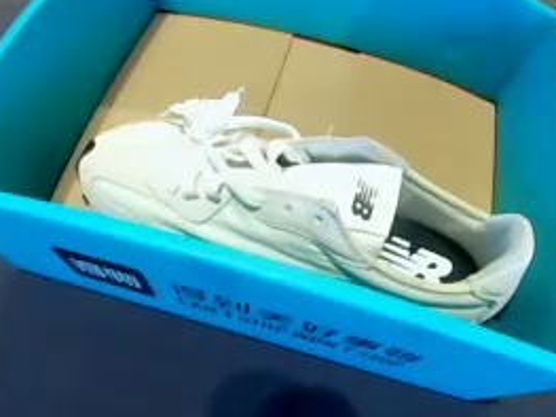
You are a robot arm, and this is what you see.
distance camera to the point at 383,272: 22.6 cm.
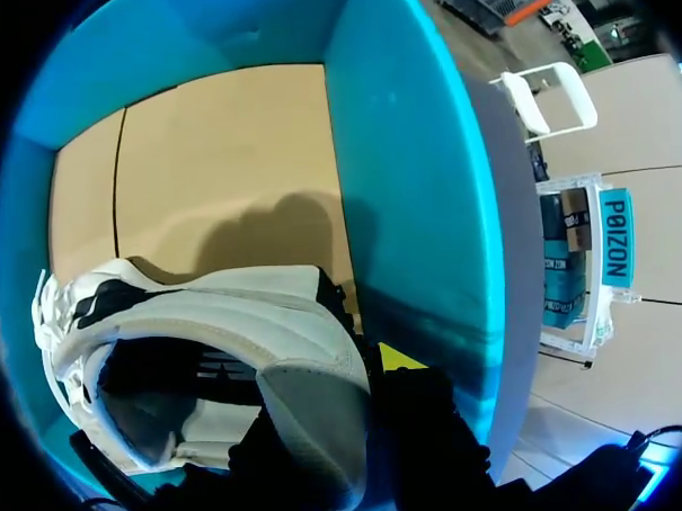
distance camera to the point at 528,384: 28.6 cm.
